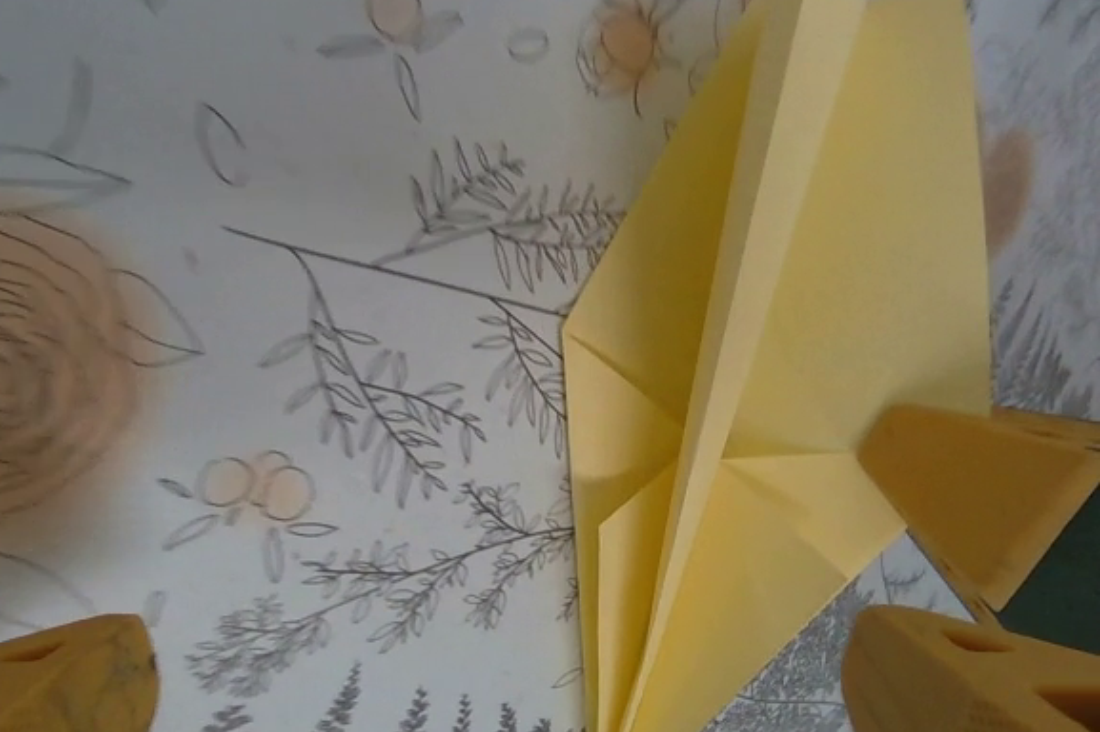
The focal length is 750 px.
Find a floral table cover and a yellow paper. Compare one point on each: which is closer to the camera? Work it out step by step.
Floral table cover: pixel (323, 157), depth ≈ 11.2 cm
Yellow paper: pixel (784, 290), depth ≈ 15.5 cm
Compare the depths: 11.2 < 15.5
Closer to the camera: floral table cover
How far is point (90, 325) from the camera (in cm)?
9.9
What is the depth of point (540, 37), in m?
0.128
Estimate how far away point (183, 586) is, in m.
0.116
